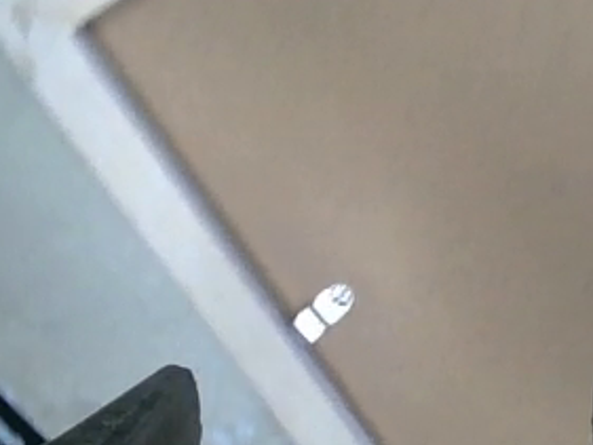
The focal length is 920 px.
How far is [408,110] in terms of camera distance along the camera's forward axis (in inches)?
8.96

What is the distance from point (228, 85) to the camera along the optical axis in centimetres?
23.3

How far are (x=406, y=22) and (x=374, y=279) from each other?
0.07 metres

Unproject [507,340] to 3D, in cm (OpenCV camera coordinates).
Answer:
(5.7, 3.2, 24.0)

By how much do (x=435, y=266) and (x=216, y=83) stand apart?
0.07 meters

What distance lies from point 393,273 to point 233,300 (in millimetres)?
42

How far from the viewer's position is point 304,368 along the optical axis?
244mm

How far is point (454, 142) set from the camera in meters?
0.23

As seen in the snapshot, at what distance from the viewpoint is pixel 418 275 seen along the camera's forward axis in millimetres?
238

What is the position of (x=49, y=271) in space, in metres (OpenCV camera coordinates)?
(-0.065, 0.013, 0.253)

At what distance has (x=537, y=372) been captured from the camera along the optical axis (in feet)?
0.80

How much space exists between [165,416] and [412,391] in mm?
132

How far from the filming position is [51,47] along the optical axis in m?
0.22

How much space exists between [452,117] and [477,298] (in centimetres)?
4.8

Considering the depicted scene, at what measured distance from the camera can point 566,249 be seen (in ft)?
0.76

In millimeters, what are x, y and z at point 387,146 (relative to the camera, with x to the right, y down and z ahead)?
(23, -19, 230)

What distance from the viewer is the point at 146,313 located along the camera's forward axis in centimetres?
25.4
